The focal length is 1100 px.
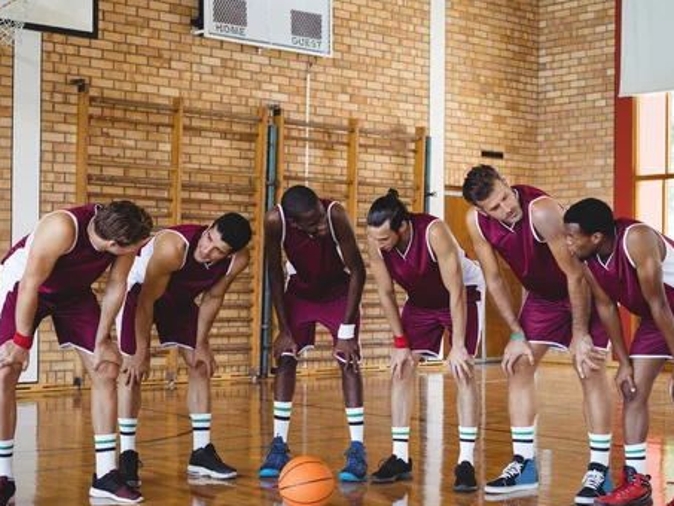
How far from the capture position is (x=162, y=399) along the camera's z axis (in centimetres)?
909

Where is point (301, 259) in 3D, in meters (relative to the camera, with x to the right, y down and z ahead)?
(-0.17, 0.03, 5.34)

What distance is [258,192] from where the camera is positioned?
11.0 metres

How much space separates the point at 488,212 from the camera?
4.75 m

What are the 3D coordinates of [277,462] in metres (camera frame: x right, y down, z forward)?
(-0.29, 1.03, 5.41)

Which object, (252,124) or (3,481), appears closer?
(3,481)

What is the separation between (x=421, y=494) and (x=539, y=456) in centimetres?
137

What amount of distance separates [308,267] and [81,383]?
501cm

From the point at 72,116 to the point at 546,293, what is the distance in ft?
19.8

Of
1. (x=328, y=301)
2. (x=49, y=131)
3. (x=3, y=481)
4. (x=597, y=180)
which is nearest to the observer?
(x=3, y=481)

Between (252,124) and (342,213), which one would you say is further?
(252,124)

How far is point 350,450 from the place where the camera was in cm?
536

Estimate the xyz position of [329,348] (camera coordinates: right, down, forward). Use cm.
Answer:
(-8, 102, 1169)

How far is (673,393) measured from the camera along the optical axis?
4.48 metres

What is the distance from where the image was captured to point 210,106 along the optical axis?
10.8 metres

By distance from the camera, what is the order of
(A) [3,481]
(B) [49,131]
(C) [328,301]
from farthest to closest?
(B) [49,131] → (C) [328,301] → (A) [3,481]

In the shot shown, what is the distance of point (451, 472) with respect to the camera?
5.60 m

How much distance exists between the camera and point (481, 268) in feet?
16.9

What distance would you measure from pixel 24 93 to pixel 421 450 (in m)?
5.16

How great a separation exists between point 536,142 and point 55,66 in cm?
656

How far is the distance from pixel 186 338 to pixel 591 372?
6.38 feet

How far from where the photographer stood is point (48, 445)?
21.1ft

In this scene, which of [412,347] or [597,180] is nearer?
[412,347]
